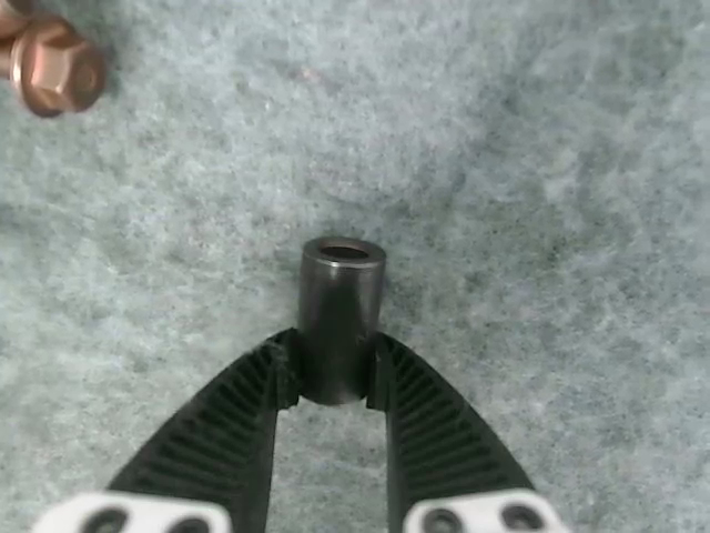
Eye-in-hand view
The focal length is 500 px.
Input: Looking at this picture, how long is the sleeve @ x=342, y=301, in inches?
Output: Approx. 1.6 inches.
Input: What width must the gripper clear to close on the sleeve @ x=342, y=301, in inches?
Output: Approx. 0.7 inches.
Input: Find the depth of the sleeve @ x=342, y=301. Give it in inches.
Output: Approx. 4.2 inches.
